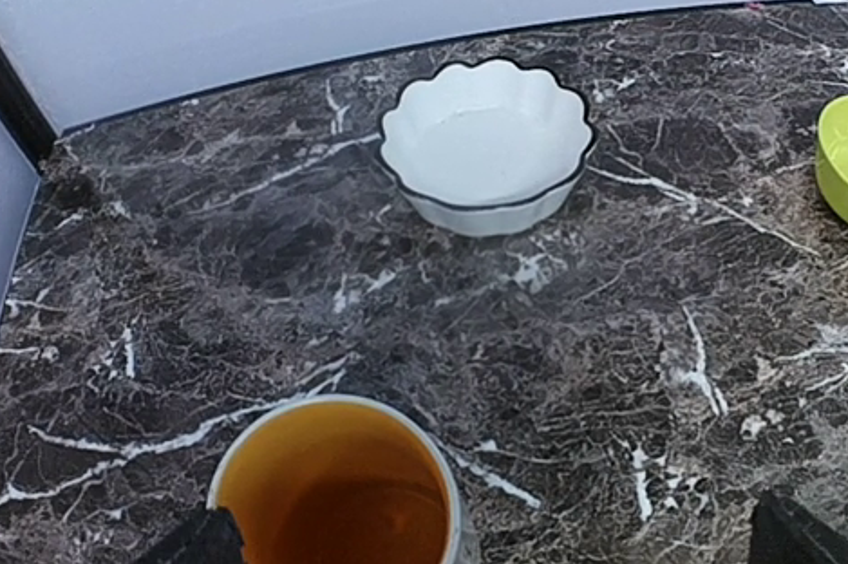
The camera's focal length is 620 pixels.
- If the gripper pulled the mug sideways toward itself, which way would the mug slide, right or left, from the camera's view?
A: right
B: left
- A
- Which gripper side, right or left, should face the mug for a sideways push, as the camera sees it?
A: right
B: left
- B
